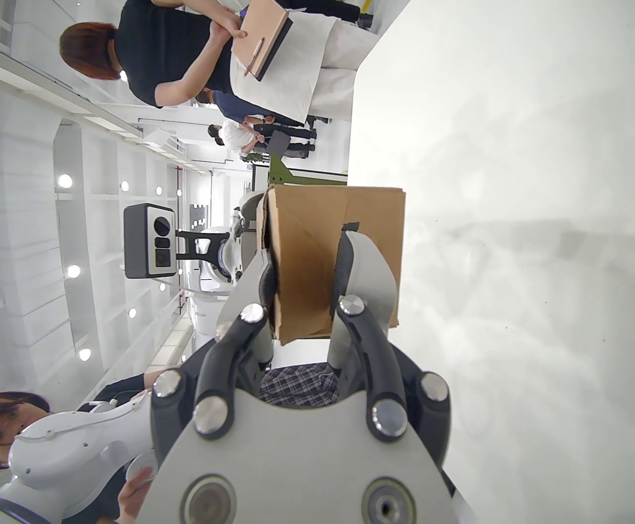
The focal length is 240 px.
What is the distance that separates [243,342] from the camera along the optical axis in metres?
0.076

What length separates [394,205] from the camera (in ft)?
0.441

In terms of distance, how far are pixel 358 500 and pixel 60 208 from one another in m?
5.368

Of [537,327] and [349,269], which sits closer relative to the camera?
[349,269]

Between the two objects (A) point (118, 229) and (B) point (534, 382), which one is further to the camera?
(A) point (118, 229)

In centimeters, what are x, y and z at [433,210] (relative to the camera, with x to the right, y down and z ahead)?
(14.5, -4.5, 28.2)

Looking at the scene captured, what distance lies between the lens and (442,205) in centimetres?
26.8

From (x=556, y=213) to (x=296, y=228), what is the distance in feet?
0.607

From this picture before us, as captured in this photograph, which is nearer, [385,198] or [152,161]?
[385,198]

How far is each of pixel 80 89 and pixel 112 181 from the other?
1564mm

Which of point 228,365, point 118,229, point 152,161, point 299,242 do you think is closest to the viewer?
point 228,365

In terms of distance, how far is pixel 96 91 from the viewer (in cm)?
366.6

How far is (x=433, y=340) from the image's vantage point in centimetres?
28.0

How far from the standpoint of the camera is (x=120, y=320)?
420.6 centimetres

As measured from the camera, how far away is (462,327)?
23.7 centimetres

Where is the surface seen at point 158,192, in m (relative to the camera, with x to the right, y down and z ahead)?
(-3.681, -1.300, 5.511)

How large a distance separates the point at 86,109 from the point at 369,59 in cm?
477.2

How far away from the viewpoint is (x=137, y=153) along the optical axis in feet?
16.058

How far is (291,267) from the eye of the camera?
0.121 metres

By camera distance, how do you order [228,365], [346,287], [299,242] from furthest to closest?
[299,242] > [346,287] > [228,365]

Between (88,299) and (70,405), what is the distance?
5.198ft

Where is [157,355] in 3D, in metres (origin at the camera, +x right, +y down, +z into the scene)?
(-3.405, 2.351, 4.938)

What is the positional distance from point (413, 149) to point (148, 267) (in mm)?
340
